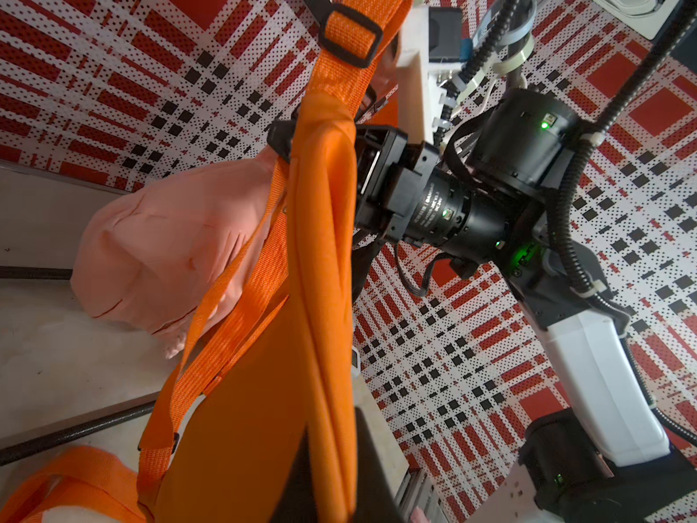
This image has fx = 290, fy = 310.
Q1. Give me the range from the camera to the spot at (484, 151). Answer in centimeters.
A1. 23.4 cm.

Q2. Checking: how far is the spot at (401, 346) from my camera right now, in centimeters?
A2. 82.5 cm.

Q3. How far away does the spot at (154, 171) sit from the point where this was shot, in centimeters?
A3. 56.4 cm.

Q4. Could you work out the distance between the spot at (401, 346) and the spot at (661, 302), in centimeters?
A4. 53.5 cm.

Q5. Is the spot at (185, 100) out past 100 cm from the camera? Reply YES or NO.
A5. NO.

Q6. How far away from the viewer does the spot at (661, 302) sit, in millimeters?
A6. 612 mm.

